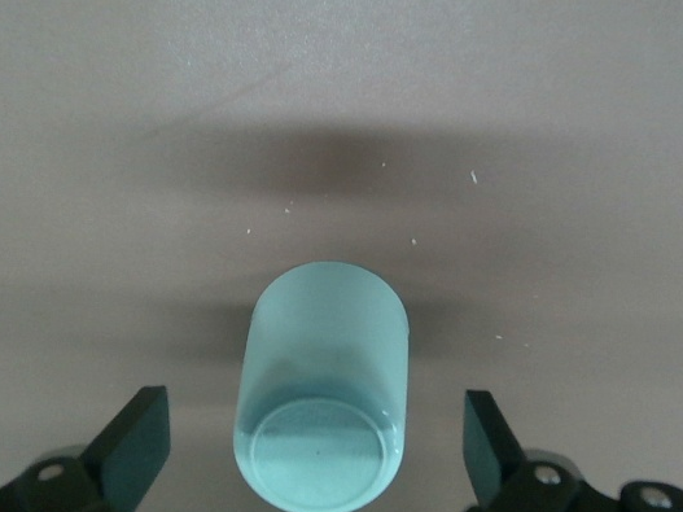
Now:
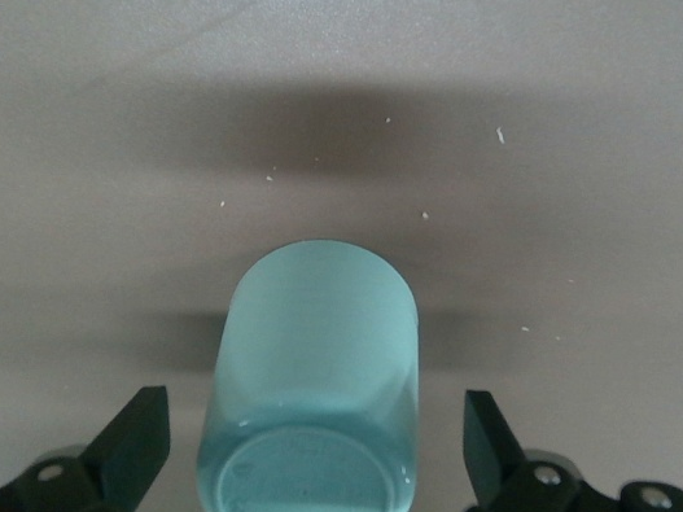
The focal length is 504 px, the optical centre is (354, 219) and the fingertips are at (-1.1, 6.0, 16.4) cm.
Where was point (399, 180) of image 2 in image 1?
[393, 213]
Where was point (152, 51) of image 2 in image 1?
[197, 110]
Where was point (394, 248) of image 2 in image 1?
[389, 268]
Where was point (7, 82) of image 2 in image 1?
[80, 133]
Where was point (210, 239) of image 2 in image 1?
[238, 260]
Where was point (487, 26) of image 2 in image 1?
[463, 92]
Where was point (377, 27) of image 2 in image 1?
[375, 93]
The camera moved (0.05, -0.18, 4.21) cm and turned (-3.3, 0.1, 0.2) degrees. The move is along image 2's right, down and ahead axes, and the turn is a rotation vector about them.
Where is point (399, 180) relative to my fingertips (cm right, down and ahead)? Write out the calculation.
In image 1: (393, 213)
Lens distortion: small
Without the rotation = (393, 213) rotated by (3.3, -0.1, -0.2) degrees = (392, 184)
Parallax in x = 392 - 399 = -7 px, too small to triangulate
Estimated depth ≈ 18.4 cm
Right of the camera = (x - centre x) × depth / focal length = (399 - 354) × 18.4 / 504 = 1.6 cm
Down from the camera = (y - centre y) × depth / focal length = (180 - 219) × 18.4 / 504 = -1.4 cm
From the fingertips = (right, down, depth) - fingertips = (1.6, -1.4, 18.4) - (-1.1, 6.0, 16.4) = (2.7, -7.4, 2.0) cm
Between the fingers? no
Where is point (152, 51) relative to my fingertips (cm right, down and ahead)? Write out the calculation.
In image 1: (197, 110)
Lens distortion: small
Without the rotation = (197, 110) rotated by (3.3, -0.1, -0.2) degrees = (193, 80)
Parallax in x = 193 - 152 = 41 px
Pixels from centre = 193 - 354 = -161 px
Depth = (focal length × move right - pixels from centre × move ahead) / parallax = (504 × 0.05 - (-161) × 4.21) / 41 = (25.2 - (-677.81)) / 41 = 703.01 / 41 = 17.1 cm
Right of the camera = (x - centre x) × depth / focal length = (152 - 354) × 17.1 / 504 = -6.9 cm
Down from the camera = (y - centre y) × depth / focal length = (51 - 219) × 17.1 / 504 = -5.7 cm
From the fingertips = (right, down, depth) - fingertips = (-6.9, -5.7, 17.1) - (-1.1, 6.0, 16.4) = (-5.8, -11.7, 0.7) cm
Between the fingers? no
